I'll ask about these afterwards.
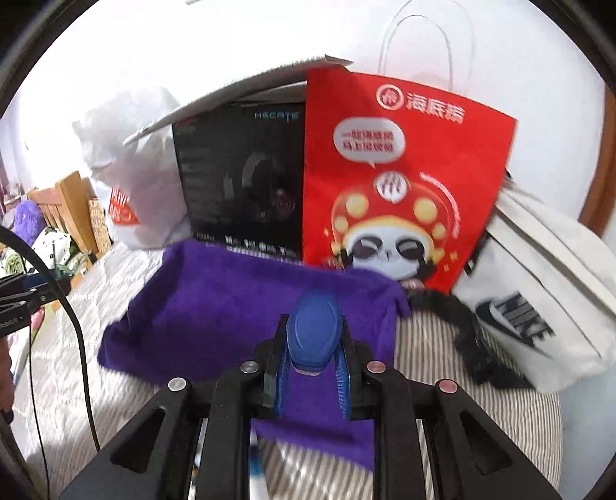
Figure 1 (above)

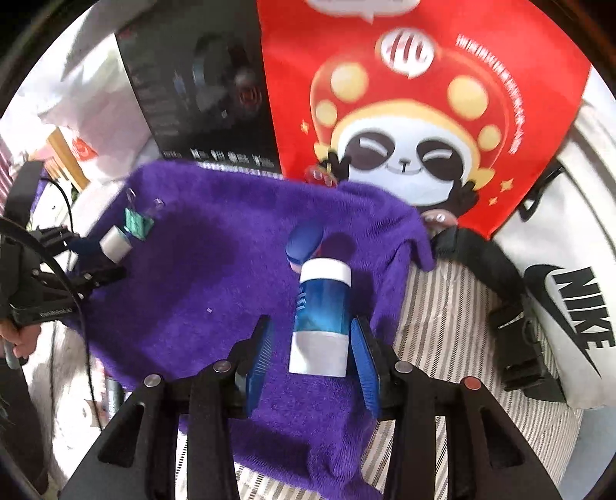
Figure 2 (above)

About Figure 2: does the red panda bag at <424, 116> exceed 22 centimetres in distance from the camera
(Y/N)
N
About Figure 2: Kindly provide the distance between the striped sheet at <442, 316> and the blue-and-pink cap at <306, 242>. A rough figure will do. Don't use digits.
thirteen centimetres
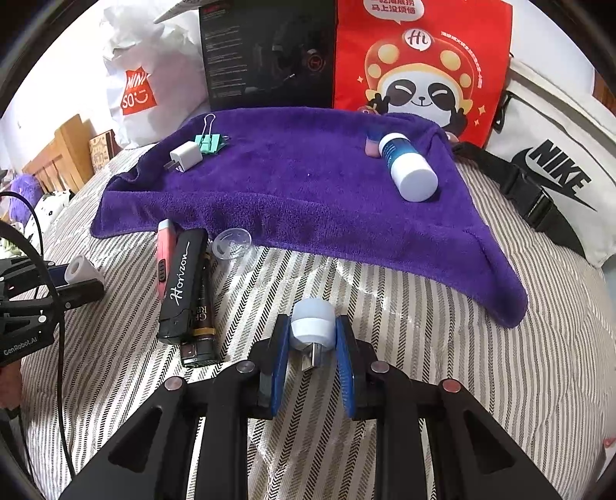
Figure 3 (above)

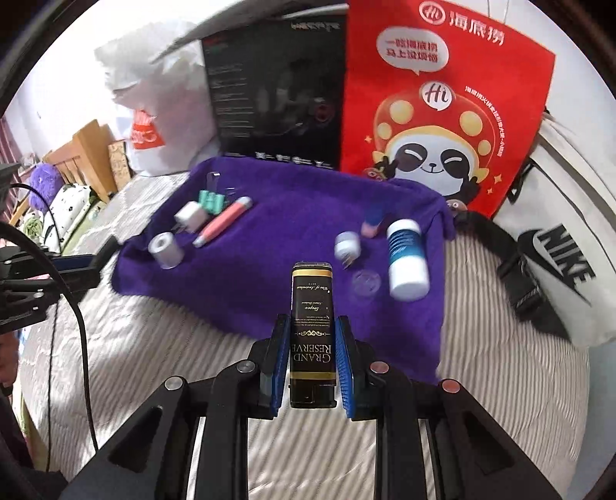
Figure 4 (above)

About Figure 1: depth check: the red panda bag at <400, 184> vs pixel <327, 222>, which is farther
pixel <327, 222>
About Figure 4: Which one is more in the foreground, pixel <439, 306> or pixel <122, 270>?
pixel <439, 306>
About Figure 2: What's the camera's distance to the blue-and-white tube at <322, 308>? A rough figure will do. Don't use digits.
fourteen centimetres
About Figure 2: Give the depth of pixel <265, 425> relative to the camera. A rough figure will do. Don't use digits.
thirteen centimetres
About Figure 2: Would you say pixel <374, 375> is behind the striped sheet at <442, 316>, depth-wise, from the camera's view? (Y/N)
N
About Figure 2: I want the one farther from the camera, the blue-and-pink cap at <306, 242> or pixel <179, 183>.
pixel <179, 183>
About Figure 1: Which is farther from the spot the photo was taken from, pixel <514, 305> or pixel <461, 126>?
pixel <514, 305>
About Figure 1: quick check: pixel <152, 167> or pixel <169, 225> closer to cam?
pixel <152, 167>
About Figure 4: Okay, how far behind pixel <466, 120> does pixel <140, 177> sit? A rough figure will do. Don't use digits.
twenty centimetres
